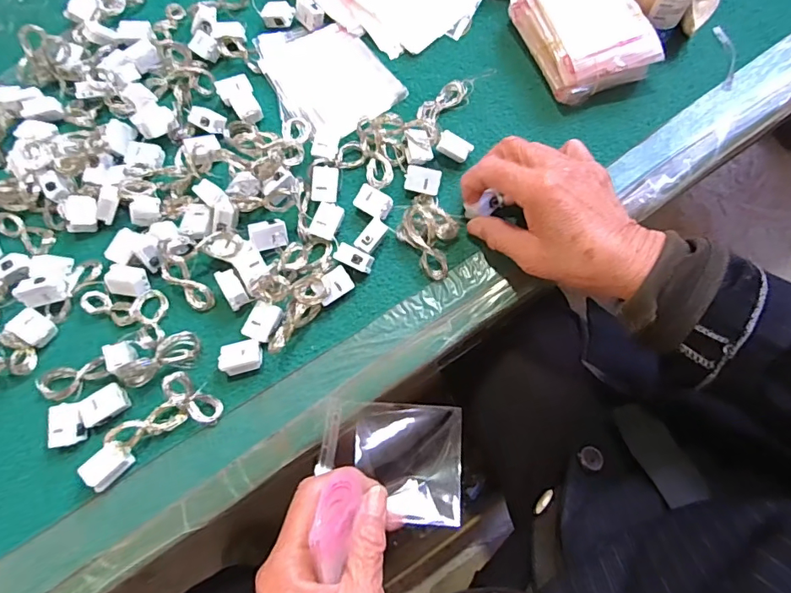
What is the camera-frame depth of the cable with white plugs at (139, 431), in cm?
33.1
